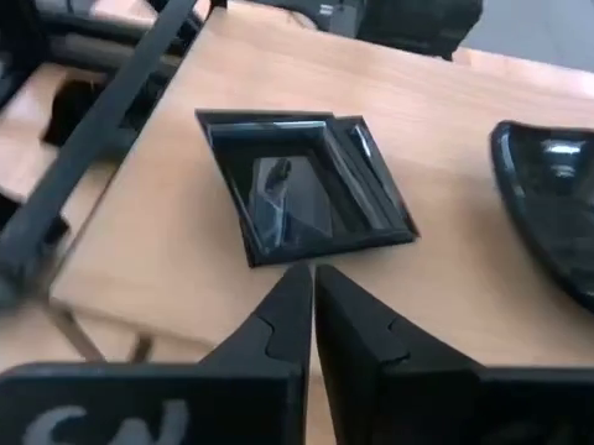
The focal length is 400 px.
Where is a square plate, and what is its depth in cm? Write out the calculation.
Pixel: (303, 186)
Edges: (229, 189), (383, 163)
Size in pixels = √((383 − 229)² + (189 − 163)²) = 156 px
True size ≈ 6.4 cm
Depth = focal length × true size / size in pixels = 400 × 6.4 / 156 = 16.4 cm
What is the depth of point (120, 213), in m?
0.158
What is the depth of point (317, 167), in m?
0.166
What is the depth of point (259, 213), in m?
0.150
